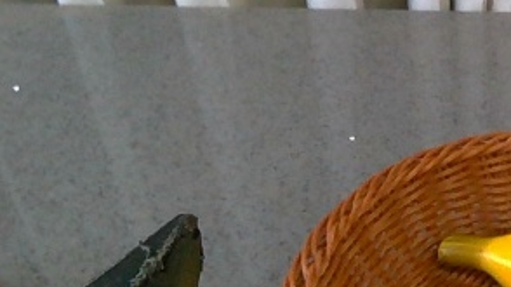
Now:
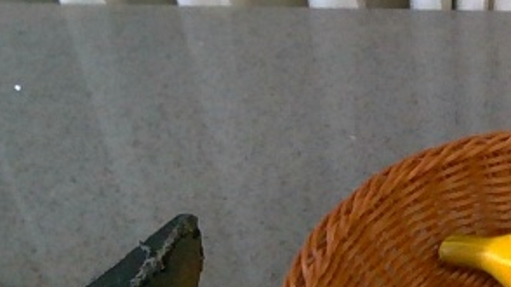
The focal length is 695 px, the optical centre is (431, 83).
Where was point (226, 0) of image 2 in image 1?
[225, 1]
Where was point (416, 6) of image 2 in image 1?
[414, 7]
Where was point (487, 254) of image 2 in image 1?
[486, 255]
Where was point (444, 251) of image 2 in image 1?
[443, 251]
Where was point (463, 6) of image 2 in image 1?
[461, 7]
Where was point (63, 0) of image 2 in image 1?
[61, 1]
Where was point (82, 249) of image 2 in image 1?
[81, 250]
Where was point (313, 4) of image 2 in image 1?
[312, 5]
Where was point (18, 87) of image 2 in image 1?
[16, 88]
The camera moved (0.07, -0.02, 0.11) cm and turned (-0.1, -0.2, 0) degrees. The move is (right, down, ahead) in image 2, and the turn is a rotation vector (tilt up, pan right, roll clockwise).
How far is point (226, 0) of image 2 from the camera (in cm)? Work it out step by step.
Match in image 1: (225, 1)
Lens distortion: small
With the camera's turn undone = (225, 1) rotated by (0.1, 0.2, 0) degrees = (228, 0)
Shift in x = 228 - 226 = 2 px, too small to triangulate
Depth ≈ 70.1 cm
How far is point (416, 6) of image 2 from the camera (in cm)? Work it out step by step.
Match in image 1: (414, 7)
Lens distortion: small
With the camera's turn undone = (414, 7) rotated by (0.1, 0.2, 0) degrees = (416, 6)
Shift in x = 416 - 416 = 0 px, too small to triangulate
Depth ≈ 68.6 cm
